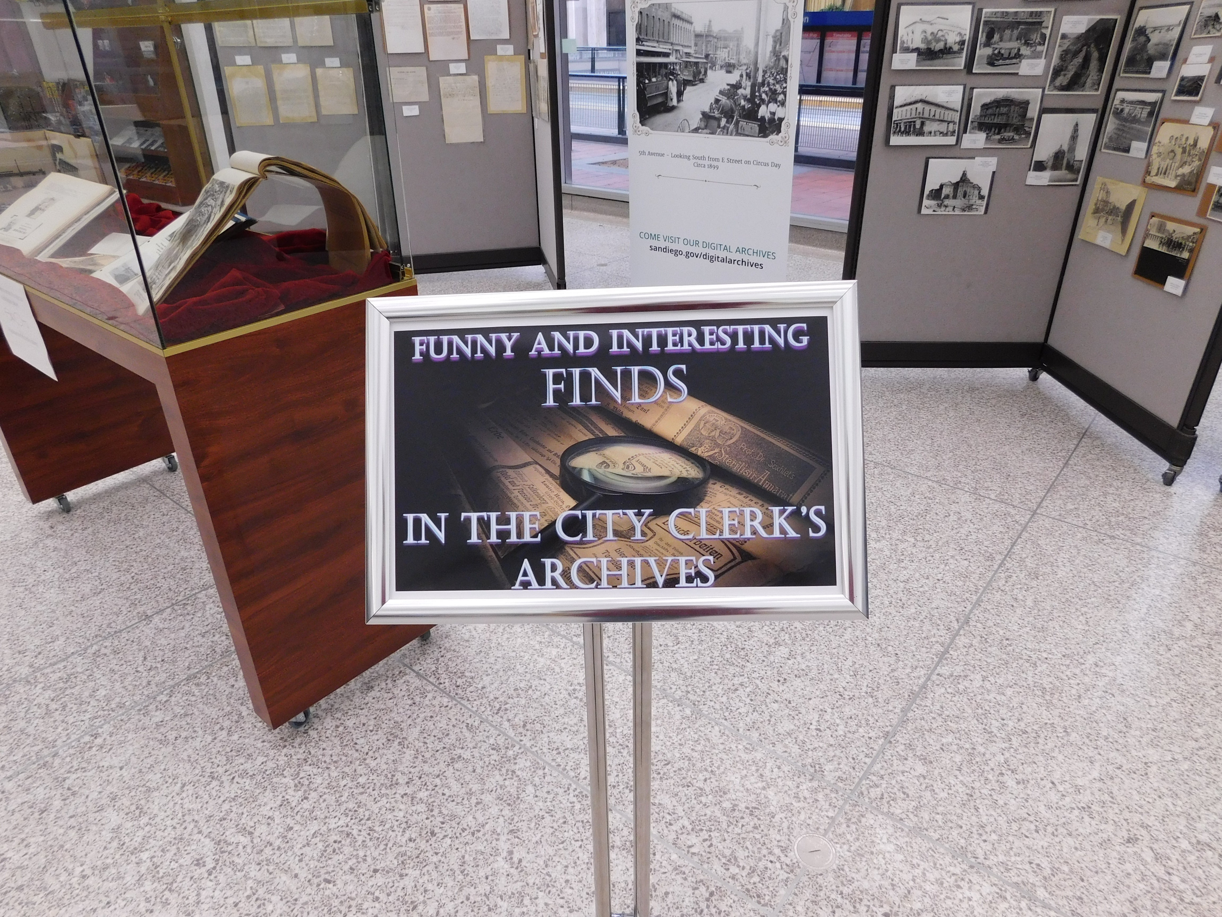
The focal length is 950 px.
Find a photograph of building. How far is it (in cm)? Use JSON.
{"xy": [1005, 115], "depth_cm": 299.4}
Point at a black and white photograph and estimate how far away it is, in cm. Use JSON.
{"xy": [1011, 39], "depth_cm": 289.4}
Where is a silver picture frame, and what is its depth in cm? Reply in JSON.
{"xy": [607, 314], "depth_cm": 105.0}
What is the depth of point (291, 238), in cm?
176.8
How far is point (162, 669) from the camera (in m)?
2.029
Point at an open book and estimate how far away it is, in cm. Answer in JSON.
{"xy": [232, 199], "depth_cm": 152.8}
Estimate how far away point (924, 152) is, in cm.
308.9
